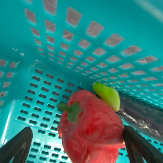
Is the gap between the fingertips and the dark eggplant located at x=155, y=124 smaller than 0.2 m?
Answer: Yep.
Is the red pepper located at x=91, y=134 right of the gripper or left of it?
Answer: Right.
How far is the red pepper located at x=91, y=134 from where the picture was taken?
Answer: 0.079 m.
